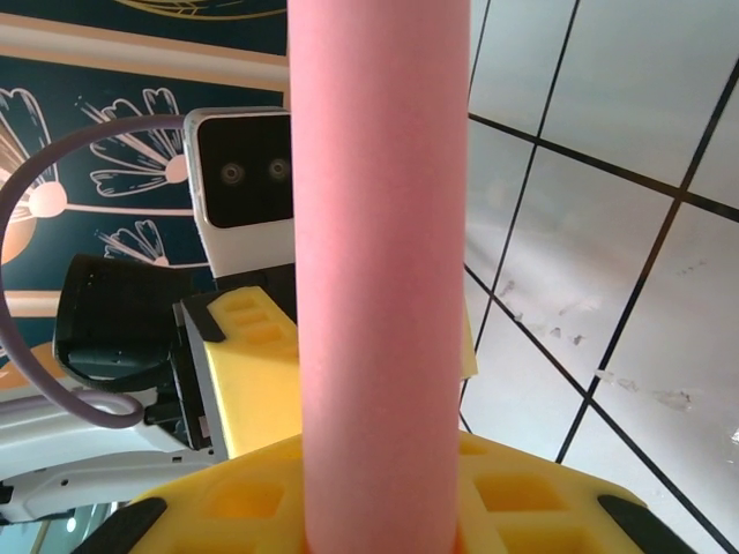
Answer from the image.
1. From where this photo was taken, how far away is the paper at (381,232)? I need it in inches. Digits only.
2.0
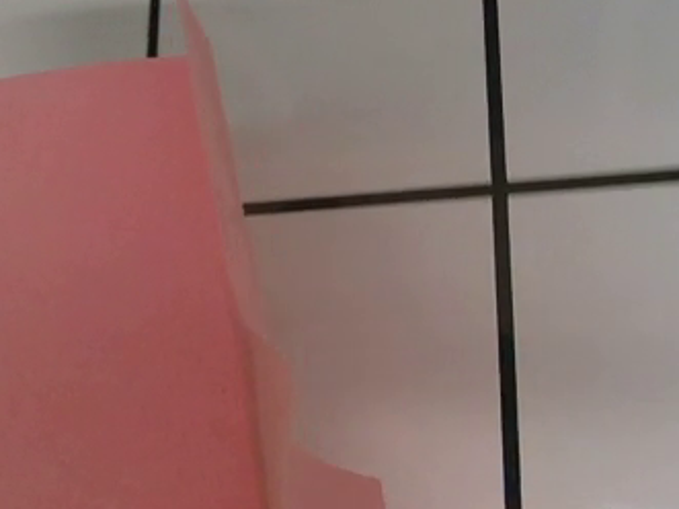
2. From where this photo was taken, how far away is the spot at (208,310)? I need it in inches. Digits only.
6.4
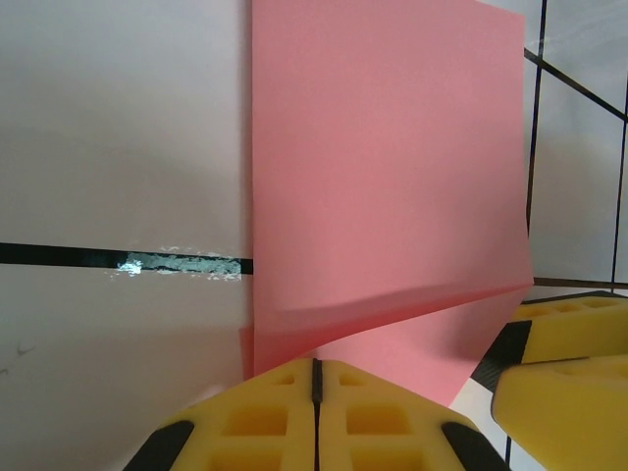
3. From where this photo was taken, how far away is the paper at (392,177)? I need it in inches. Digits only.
5.0
